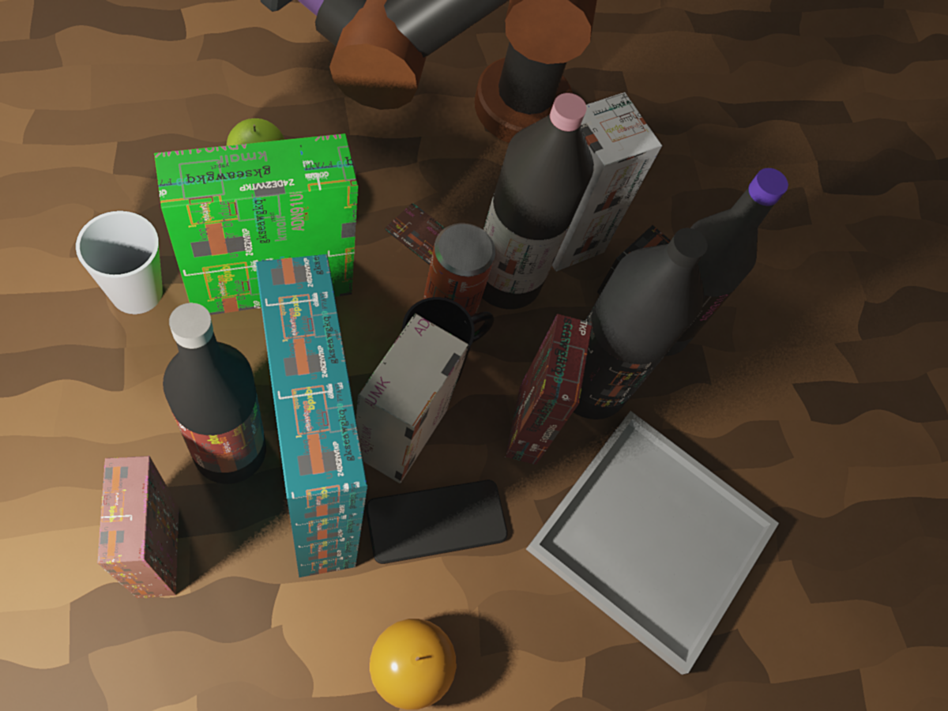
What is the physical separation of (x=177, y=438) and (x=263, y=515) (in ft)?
0.41

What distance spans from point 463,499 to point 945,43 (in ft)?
3.53

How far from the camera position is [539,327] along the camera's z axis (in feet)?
3.44

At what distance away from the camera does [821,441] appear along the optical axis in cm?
104.3

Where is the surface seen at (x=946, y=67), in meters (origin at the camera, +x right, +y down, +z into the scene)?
(0.725, -0.442, 1.349)

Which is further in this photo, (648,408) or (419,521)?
(648,408)

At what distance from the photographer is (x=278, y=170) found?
828 mm

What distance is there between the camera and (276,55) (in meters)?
1.16

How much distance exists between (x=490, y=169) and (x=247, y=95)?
0.33m

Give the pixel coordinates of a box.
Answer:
[138,528]

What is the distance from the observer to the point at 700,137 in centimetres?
121.4

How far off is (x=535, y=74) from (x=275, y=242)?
404 millimetres

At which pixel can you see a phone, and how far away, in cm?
[435,521], 92.4 cm

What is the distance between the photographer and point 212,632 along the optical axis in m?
0.85

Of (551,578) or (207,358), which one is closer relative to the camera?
(207,358)

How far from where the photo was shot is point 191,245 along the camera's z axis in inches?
33.78

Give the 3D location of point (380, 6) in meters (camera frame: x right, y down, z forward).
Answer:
(-0.101, -0.377, 0.951)

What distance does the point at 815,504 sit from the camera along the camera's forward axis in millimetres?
1007

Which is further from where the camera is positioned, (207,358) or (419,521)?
(419,521)
